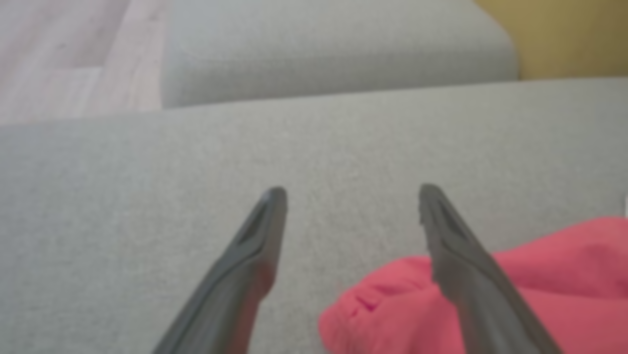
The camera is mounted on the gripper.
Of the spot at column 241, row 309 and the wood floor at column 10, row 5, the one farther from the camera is the wood floor at column 10, row 5.
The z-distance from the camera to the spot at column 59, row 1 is 132.4 cm.
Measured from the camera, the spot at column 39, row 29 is 116.9 cm away.
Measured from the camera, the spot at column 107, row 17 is 124.6 cm away.
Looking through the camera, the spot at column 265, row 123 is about 28.6 cm away.
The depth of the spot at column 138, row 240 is 20.0 cm.
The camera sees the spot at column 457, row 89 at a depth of 34.3 cm.
